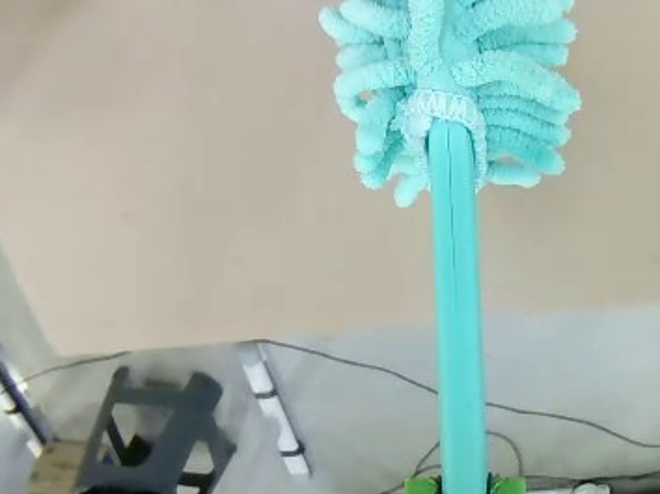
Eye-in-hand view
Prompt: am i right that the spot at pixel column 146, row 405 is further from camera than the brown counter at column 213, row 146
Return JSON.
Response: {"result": true}

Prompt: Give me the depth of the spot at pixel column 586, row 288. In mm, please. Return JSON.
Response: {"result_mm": 486}

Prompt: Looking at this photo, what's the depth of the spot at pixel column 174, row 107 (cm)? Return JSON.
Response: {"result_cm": 47.5}

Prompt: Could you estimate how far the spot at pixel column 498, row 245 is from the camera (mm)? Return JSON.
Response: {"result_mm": 481}

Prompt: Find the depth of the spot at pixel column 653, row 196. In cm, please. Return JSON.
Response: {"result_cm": 43.9}

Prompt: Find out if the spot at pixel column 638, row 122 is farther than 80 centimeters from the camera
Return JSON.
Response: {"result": false}

